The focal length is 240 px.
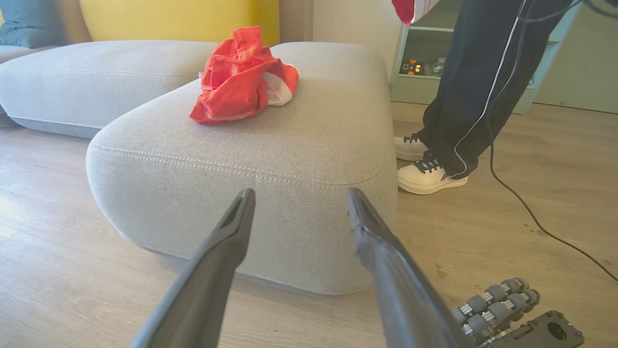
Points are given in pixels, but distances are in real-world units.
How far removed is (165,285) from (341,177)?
1.622ft

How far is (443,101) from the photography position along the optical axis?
2.390 ft

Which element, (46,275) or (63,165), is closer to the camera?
(46,275)

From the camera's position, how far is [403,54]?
1.464m

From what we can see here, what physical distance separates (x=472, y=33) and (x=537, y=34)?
131mm

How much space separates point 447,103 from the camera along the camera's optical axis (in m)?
0.698

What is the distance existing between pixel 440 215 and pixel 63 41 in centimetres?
200.9

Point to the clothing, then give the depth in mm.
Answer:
(239, 79), 331 mm

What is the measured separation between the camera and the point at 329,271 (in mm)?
370

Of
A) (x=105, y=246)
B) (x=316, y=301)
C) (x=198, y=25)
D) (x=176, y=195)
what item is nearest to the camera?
(x=176, y=195)

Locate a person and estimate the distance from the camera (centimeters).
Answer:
[463, 96], 65.0 centimeters

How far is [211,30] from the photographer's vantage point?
44.28 inches

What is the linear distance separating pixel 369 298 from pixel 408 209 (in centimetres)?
33.7

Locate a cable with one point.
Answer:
(530, 212)

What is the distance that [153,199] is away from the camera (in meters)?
0.385

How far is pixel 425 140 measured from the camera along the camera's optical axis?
88.9 cm

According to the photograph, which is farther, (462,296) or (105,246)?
(105,246)

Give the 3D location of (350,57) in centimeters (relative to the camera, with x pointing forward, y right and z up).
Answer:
(77.0, 14.1, 35.7)

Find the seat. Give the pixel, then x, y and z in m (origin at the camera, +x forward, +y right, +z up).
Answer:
(314,121), at (0.400, 0.011, 0.078)

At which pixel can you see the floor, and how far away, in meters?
[73,270], 0.549 meters

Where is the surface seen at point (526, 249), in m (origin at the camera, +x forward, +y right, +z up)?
(0.624, 0.600, -0.225)

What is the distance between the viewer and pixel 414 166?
0.837m
